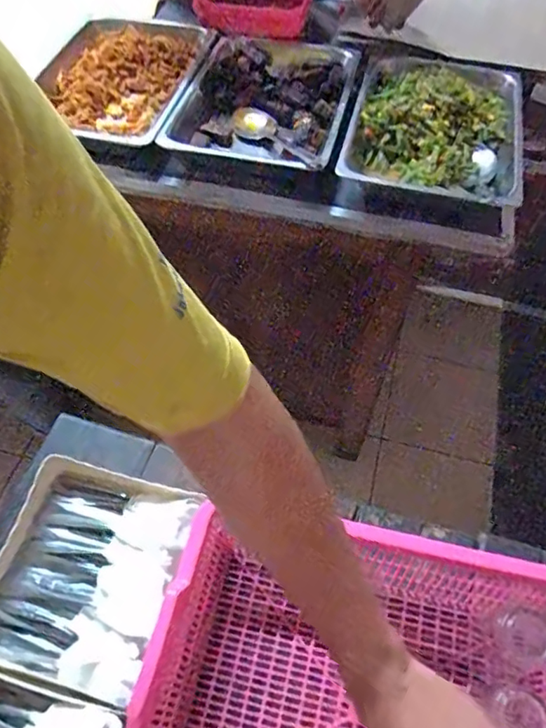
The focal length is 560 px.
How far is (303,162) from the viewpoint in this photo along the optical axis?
2.685 feet

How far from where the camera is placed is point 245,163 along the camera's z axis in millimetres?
844

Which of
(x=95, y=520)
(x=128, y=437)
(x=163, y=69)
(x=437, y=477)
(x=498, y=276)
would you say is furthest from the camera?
(x=437, y=477)

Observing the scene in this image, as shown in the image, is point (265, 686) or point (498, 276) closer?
point (265, 686)

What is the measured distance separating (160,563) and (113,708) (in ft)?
0.43

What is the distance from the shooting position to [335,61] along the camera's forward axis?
1.03 metres

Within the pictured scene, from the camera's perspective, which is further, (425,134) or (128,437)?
(425,134)

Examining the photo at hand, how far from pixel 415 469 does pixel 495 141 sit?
2.561 ft

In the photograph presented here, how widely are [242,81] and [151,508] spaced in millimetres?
789

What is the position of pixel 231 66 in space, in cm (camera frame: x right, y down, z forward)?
(-7.8, -55.5, 104.3)

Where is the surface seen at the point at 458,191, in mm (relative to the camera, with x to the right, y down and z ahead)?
(262, -243, 790)

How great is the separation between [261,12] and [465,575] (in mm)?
1031

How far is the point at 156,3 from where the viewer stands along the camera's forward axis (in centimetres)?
127.1

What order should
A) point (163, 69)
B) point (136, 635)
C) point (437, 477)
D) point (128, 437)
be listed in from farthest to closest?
point (437, 477) > point (163, 69) > point (128, 437) > point (136, 635)

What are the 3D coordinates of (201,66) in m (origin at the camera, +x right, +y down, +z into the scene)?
(-0.131, -0.546, 1.028)

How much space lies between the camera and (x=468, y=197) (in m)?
0.78

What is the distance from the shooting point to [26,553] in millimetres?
626

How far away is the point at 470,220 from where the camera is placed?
2.547 ft

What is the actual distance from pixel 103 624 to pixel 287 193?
625 mm

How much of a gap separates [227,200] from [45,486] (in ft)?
1.65

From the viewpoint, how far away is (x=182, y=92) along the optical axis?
3.054ft

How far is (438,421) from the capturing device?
1.34 metres
